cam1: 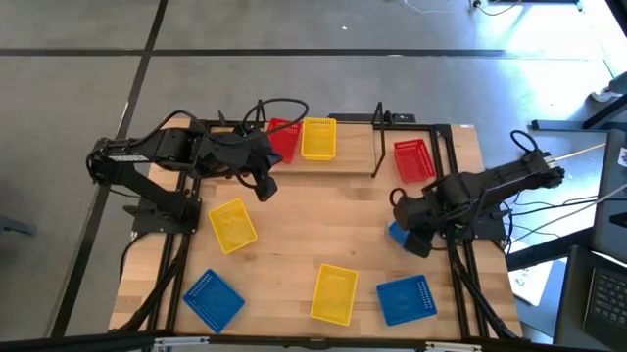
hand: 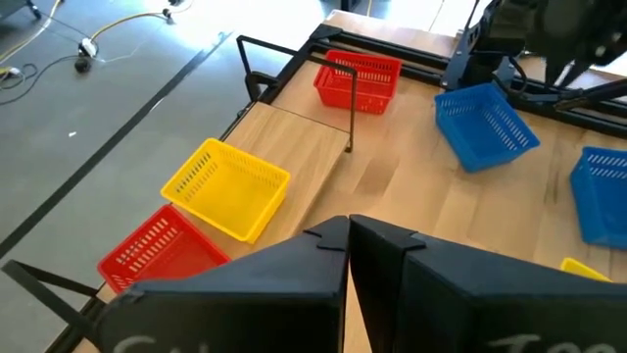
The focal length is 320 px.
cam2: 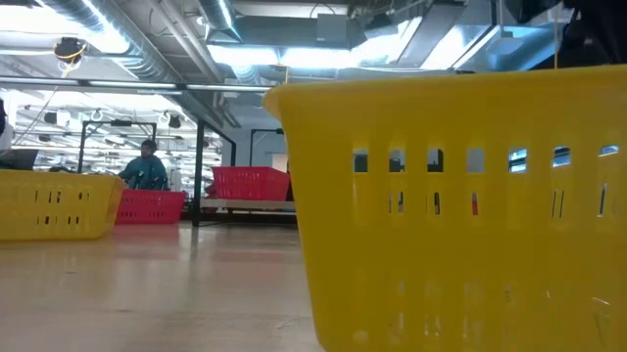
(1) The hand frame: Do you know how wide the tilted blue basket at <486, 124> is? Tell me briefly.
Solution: 4.8 inches wide.
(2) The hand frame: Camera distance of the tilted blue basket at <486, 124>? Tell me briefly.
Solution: It's 23.6 inches away.
